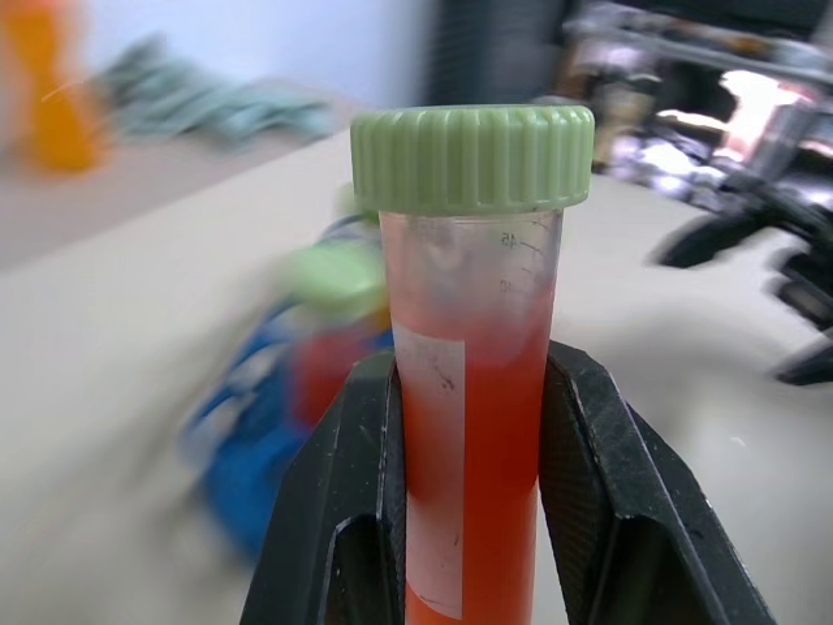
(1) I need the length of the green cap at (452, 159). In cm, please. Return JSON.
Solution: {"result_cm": 3.3}
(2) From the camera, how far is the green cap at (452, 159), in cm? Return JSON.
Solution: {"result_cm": 6.4}
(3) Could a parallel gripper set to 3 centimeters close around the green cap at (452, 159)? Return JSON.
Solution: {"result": true}
